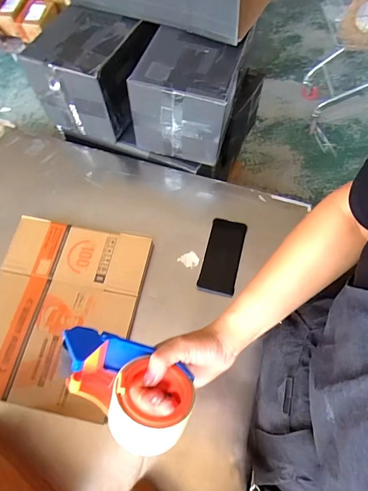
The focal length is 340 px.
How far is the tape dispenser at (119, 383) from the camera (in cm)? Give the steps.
Edges: (66, 388), (194, 388)
Actual size ~ 13.7 cm
Apparent size = 194 - 66 = 128 px
Depth = focal length * actual size / apparent size = 340 * 13.7 / 128 = 36.4 cm
